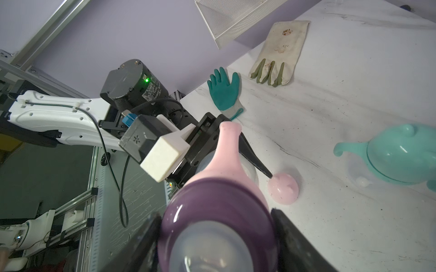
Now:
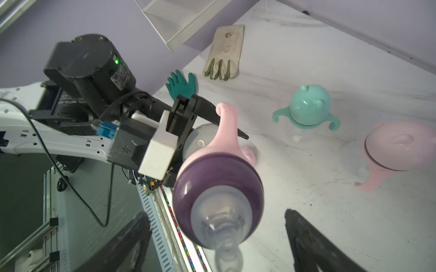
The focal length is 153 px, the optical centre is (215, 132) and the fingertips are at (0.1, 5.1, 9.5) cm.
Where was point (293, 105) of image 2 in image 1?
[381, 147]
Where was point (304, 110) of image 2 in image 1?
[399, 159]
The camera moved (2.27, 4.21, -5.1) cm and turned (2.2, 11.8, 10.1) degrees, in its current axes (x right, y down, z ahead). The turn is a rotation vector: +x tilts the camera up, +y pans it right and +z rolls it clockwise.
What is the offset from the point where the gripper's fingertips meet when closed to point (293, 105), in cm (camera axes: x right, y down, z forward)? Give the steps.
Same point in image 1: (381, 147)
Lens distortion: small
Without the rotation = (381, 147) rotated by (-2.2, -11.8, -10.1) degrees = (325, 128)
Disparity in x = 325 − 293 = 32 px
Pixels from centre = 325 − 215 = 110 px
Depth = (focal length × move right − pixels from centre × move ahead) ÷ disparity = (153 × 2.27 − 110 × (-5.1)) ÷ 32 = (347.31 − (-561)) ÷ 32 = 908.31 ÷ 32 = 28.4 cm
Right of the camera ≈ 14.6 cm
Down from the camera ≈ -4.8 cm
Offset = (right, down, depth) − fingertips = (14.6, -4.8, 28.4) − (0.1, 5.1, 9.5) = (14.5, -9.9, 18.9) cm
If I closed now, would that point be between the fingertips? no
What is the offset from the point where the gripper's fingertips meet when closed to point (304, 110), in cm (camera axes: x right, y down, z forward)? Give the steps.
Same point in image 1: (399, 159)
Lens distortion: small
Without the rotation = (399, 159) rotated by (-2.2, -11.8, -10.1) degrees = (339, 135)
Disparity in x = 339 − 304 = 35 px
Pixels from centre = 339 − 215 = 124 px
Depth = (focal length × move right − pixels from centre × move ahead) ÷ disparity = (153 × 2.27 − 124 × (-5.1)) ÷ 35 = (347.31 − (-632.4)) ÷ 35 = 979.71 ÷ 35 = 28.0 cm
Right of the camera ≈ 16.4 cm
Down from the camera ≈ -3.9 cm
Offset = (right, down, depth) − fingertips = (16.4, -3.9, 28.0) − (0.1, 5.1, 9.5) = (16.3, -9.0, 18.5) cm
If I closed now, would that point be between the fingertips? no
